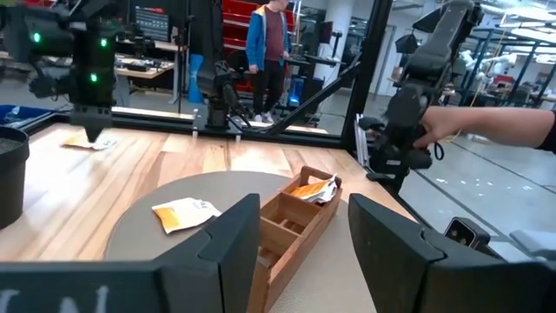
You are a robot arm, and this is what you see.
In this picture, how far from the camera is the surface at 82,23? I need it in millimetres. I'd say 416 millimetres.
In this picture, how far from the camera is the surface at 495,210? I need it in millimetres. I'd say 2607 millimetres.
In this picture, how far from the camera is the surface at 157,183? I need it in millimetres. I'd say 474 millimetres.
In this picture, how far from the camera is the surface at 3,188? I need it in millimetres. I'd say 306 millimetres.
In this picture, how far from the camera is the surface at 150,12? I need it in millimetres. I'd say 3444 millimetres.
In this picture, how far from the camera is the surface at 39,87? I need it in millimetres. I'd say 431 millimetres.
